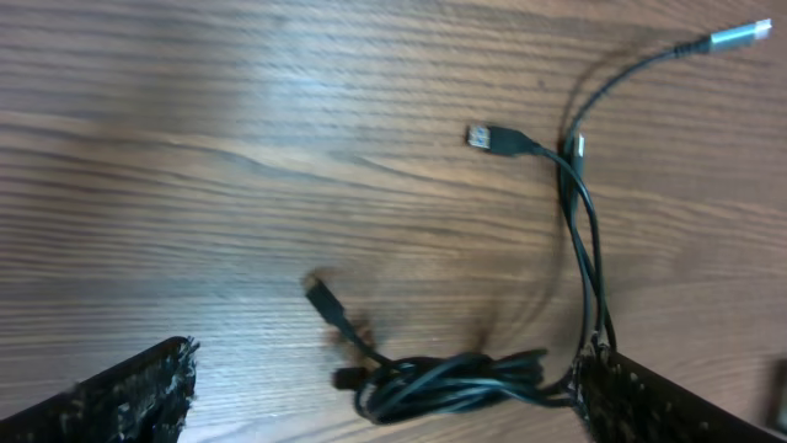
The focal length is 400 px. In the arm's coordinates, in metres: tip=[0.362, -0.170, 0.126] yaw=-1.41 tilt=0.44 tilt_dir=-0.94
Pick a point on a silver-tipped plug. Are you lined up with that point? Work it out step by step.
Silver-tipped plug: at (742, 36)
Going straight down, the gripper lands at: (295, 224)
Offset right in the picture ≈ 0.347 m
Offset up in the picture ≈ 0.121 m
Picture right, in the arm's axes = (cos(yaw), sin(yaw)) = (cos(-1.41), sin(-1.41)) = (0.160, -0.987)
Picture up, in the arm's axes = (-sin(yaw), cos(yaw)) = (0.987, 0.160)
Move = offset right × picture right + offset up × picture up = 0.347 × (0.160, -0.987) + 0.121 × (0.987, 0.160) = (0.175, -0.323) m
Goal = tip + move = (0.362, -0.170) + (0.175, -0.323) = (0.537, -0.493) m
Distance to move = √(0.175² + (-0.323)²) = 0.367 m
Lined up (within 0.02 m)? 0.367 ≥ 0.02, so no
